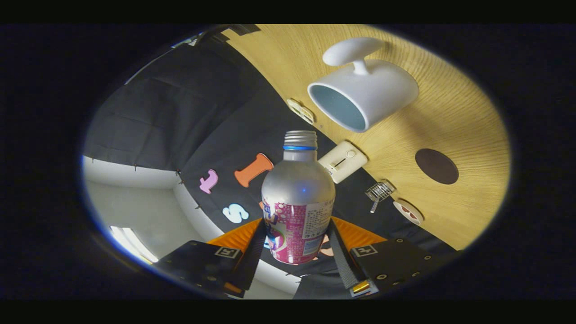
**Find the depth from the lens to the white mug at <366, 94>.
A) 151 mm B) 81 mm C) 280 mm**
B

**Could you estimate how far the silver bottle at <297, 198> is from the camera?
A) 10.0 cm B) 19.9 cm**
A

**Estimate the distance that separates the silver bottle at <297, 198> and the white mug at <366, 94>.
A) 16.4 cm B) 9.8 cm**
B

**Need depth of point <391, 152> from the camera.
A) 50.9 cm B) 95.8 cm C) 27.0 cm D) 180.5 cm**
C

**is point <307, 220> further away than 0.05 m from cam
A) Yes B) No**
A

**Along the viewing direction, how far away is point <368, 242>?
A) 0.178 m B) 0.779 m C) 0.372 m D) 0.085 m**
D

